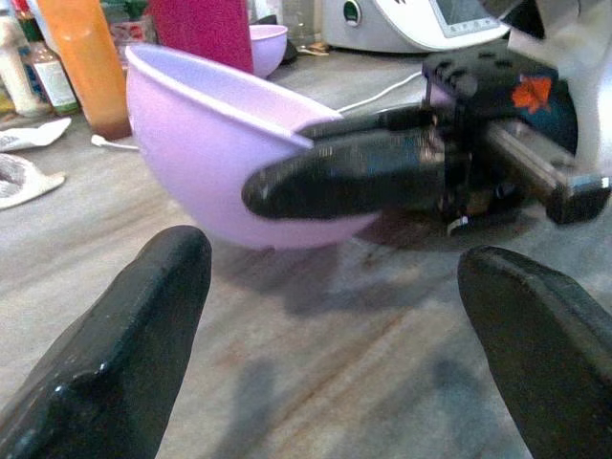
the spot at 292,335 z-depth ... 6.7 in.
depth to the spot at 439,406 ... 5.5 in.
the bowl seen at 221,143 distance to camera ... 5.1 in.
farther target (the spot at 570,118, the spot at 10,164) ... The spot at 10,164.
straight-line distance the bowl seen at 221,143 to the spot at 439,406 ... 4.8 in.
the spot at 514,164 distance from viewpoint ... 4.2 in.
